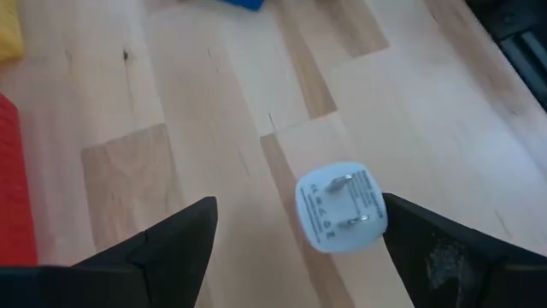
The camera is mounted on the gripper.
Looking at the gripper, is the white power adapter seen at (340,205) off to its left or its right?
Right.
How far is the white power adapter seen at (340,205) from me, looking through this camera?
9.5 centimetres.
